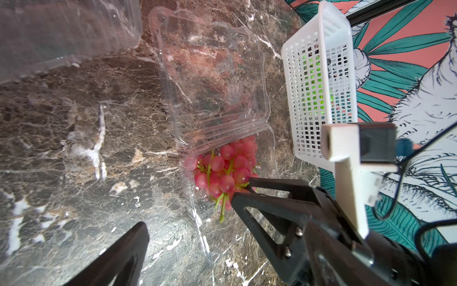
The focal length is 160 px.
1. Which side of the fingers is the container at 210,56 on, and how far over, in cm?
Left 2.2 centimeters.
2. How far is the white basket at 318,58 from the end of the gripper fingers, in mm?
362 millimeters.
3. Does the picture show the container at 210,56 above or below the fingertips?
Above.
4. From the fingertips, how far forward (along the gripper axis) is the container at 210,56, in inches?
8.7 inches.
